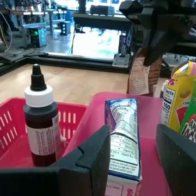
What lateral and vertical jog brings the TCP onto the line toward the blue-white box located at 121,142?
Left 0.6 cm / down 2.5 cm
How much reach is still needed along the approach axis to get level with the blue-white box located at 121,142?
2.4 cm
